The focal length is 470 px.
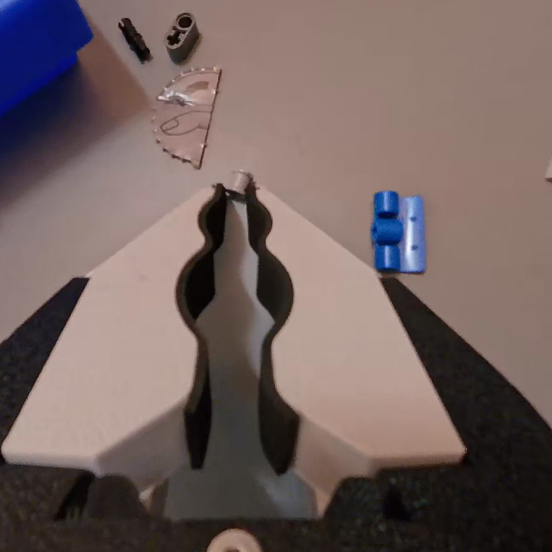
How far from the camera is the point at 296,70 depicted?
15.9 centimetres

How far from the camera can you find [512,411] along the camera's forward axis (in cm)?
7.5

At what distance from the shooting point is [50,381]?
0.07 meters

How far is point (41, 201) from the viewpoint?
0.504ft

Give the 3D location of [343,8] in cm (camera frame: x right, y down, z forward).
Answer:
(2.4, -9.6, 16.2)

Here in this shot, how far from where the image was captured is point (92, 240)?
15.1 cm

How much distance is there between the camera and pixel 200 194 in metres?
0.12

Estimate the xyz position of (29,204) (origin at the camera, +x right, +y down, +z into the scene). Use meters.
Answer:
(-0.086, -0.025, 0.153)

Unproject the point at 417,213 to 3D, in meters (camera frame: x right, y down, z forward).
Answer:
(0.043, -0.020, 0.147)

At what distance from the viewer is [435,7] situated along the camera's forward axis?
16.1cm

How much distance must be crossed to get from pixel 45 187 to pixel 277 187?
80mm

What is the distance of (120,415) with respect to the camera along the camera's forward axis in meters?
0.07

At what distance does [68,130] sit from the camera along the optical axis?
0.16m
